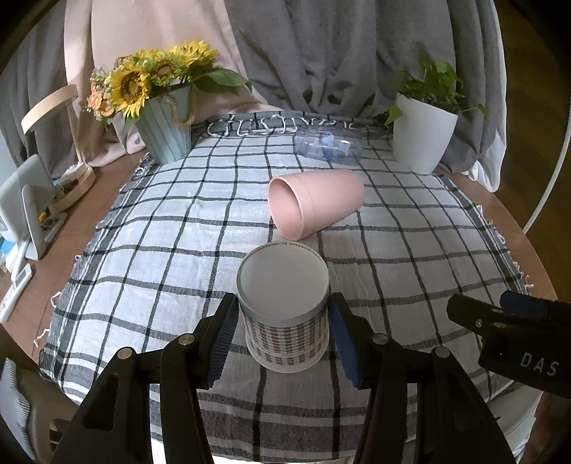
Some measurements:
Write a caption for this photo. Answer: A black gripper works above a table set with cups and potted plants.
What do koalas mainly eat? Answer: Koalas mainly eat eucalyptus leaves.
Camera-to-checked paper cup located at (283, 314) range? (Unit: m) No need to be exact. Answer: 0.10
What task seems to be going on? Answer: The gripper seems to be picking up or placing a cup on the table.
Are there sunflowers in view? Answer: Yes, there are.
